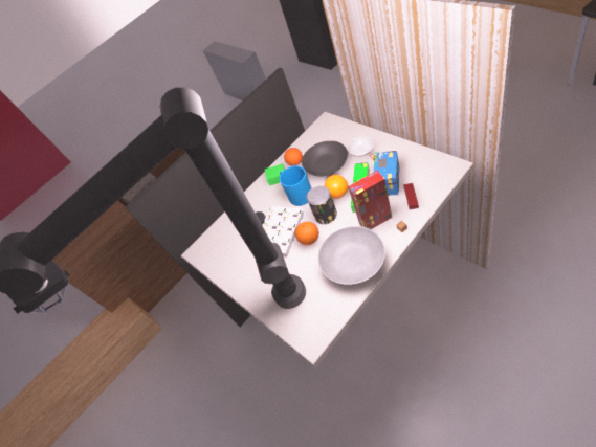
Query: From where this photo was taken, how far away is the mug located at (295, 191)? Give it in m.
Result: 1.38 m.
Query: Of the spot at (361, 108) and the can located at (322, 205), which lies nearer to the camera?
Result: The can located at (322, 205).
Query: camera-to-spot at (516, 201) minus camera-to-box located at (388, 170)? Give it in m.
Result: 0.88 m.
